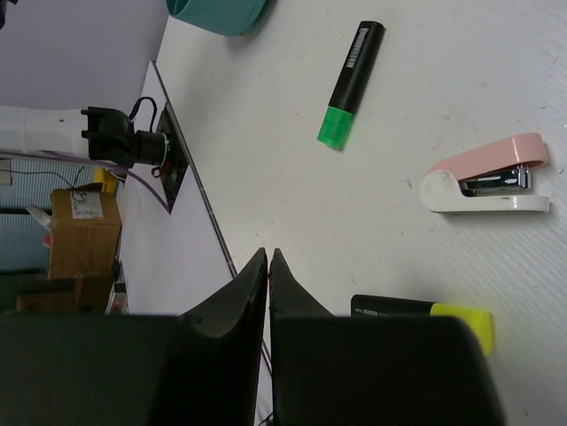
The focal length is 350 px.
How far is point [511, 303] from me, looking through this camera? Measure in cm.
The depth is 20.0 centimetres.
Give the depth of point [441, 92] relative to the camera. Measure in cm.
24.1 centimetres from the camera.
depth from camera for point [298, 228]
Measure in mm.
It's about 361 millimetres away.
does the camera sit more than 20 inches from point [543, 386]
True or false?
false
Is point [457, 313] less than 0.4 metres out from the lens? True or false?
true
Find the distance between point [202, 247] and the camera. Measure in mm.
I'd say 542 millimetres.
